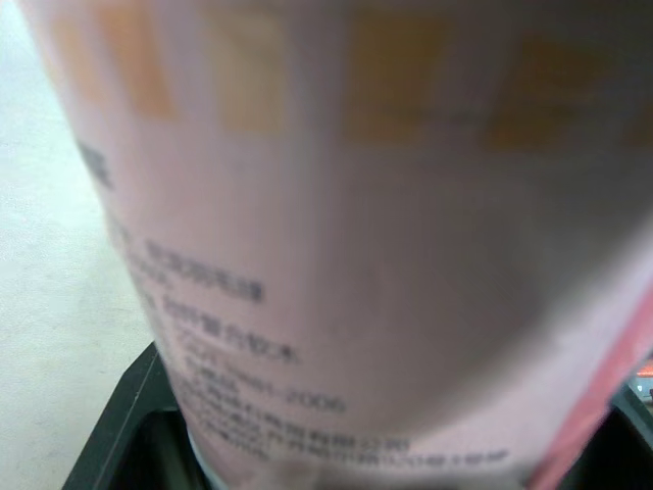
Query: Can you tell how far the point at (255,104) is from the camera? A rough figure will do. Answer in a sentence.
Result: The depth is 2 in.
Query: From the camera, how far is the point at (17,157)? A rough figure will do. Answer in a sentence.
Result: Its depth is about 6 in.
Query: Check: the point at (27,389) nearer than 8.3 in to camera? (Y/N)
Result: Y
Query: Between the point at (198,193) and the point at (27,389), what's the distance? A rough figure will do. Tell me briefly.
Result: Around 4 in, point to point.
